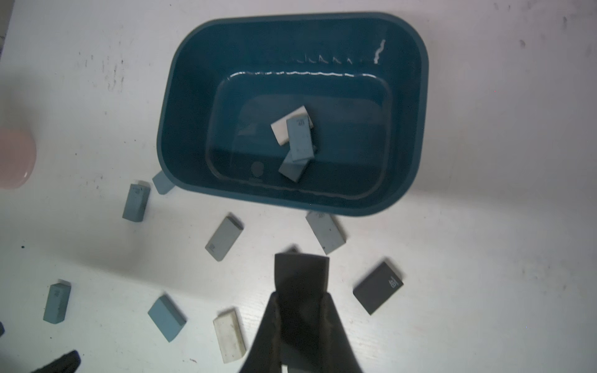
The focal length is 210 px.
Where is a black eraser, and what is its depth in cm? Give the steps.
Location: (382, 283)
Edge pixels: (360, 303), (394, 272)
Size in the image = √((394 - 360)² + (303 - 272)²) = 46 px
Physical size ≈ 4.5 cm
Distance = focal length × physical size / size in the image = 210 × 4.5 / 46 = 20.5 cm
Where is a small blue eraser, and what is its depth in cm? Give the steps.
Location: (168, 320)
Edge pixels: (155, 302), (178, 333)
Size in the image = √((178 - 155)² + (333 - 302)²) = 39 px
Physical size ≈ 4.5 cm
Distance = focal length × physical size / size in the image = 210 × 4.5 / 39 = 24.2 cm
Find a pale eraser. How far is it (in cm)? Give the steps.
Location: (227, 327)
Edge pixels: (217, 339), (241, 333)
Size in the image = √((241 - 217)² + (339 - 333)²) = 25 px
Physical size ≈ 2.8 cm
Distance = focal length × physical size / size in the image = 210 × 2.8 / 25 = 23.5 cm
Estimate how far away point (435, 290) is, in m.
0.206
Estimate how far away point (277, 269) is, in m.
0.092
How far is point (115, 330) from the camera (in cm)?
27.7
